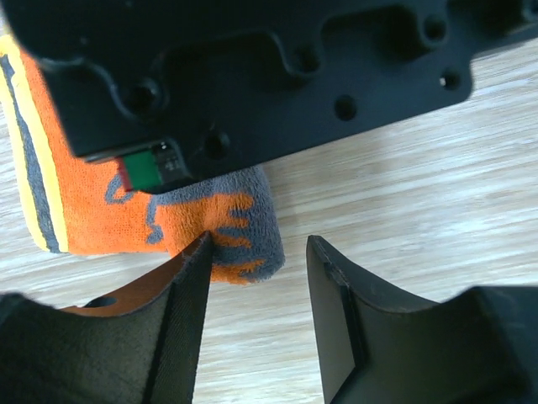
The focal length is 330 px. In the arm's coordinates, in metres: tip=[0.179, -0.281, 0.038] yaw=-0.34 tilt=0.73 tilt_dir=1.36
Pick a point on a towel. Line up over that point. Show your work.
Towel: at (79, 209)
Going straight down, the gripper lands at: (262, 244)
Offset right in the image: about -0.093 m
Offset up in the image: about 0.013 m
Image right, in the arm's axes = (cos(yaw), sin(yaw)) = (cos(-0.34), sin(-0.34)) = (0.943, -0.333)
Image up, in the arm's axes = (-sin(yaw), cos(yaw)) = (0.333, 0.943)
Move = offset right * image right + offset up * image up = -0.093 * (0.943, -0.333) + 0.013 * (0.333, 0.943) = (-0.083, 0.043) m
Goal = tip + move = (0.179, -0.281) + (-0.083, 0.043) = (0.096, -0.238) m
Distance to move = sqrt((-0.083)^2 + 0.043^2) = 0.093 m
Lined up to begin with (within 0.02 m)? 0.093 >= 0.02, so no
